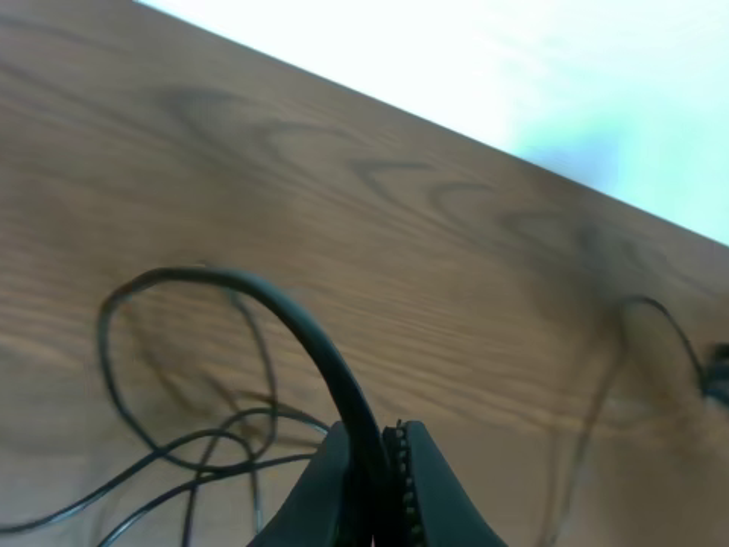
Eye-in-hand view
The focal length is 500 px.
the spot at pixel <319, 297> camera distance	46.4 cm.
the spot at pixel <567, 339> or the spot at pixel <220, 406> in front	The spot at pixel <220, 406>.
the spot at pixel <299, 401>–the spot at pixel <220, 406> distance	6.6 cm.
distance from camera to the spot at pixel <5, 271>	36.2 cm.
the spot at pixel <35, 403> z-depth	34.4 cm.
sensor-to-spot at pixel <299, 401> distance	42.5 cm.
the spot at pixel <93, 177> camera distance	41.0 cm.
